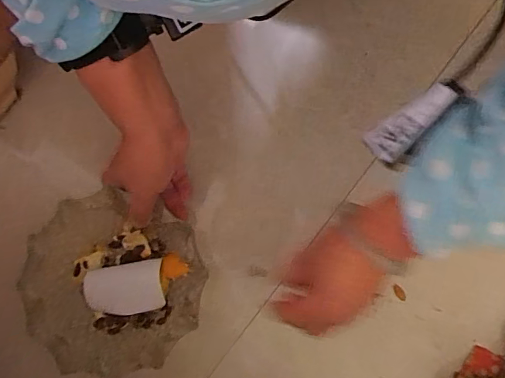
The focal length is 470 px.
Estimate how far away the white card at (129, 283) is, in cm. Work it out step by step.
Opposite edges: (84, 297), (161, 283)
Real span ~ 7.7 cm
Apparent span = sqrt((161 - 84)**2 + (297 - 283)**2) = 78 px
Distance = focal length * real span / apparent span = 470 * 7.7 / 78 = 46.4 cm
